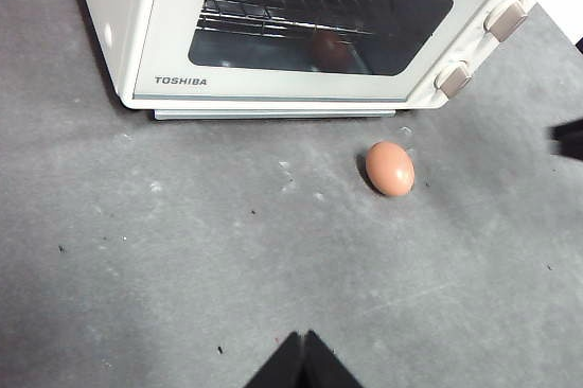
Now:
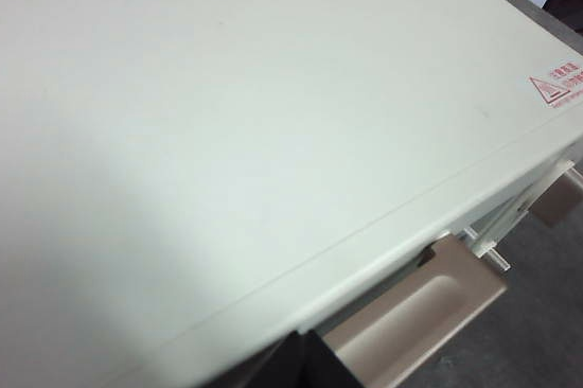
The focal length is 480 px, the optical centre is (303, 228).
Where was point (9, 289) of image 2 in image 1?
out of view
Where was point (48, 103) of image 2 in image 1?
out of view
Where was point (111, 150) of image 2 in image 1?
out of view
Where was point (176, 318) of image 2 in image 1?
out of view
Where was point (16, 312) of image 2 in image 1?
out of view
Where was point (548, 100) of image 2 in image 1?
out of view
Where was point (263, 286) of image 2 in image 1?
out of view
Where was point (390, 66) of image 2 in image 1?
out of view
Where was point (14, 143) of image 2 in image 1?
out of view
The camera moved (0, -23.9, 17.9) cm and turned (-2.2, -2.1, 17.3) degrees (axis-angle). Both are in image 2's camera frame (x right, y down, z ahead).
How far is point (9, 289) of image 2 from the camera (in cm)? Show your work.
Same point in image 1: out of view, so can't triangulate
Depth by eye ~ 10.9 cm
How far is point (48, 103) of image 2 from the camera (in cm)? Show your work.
Same point in image 1: out of view, so can't triangulate
Depth by eye ~ 14.1 cm
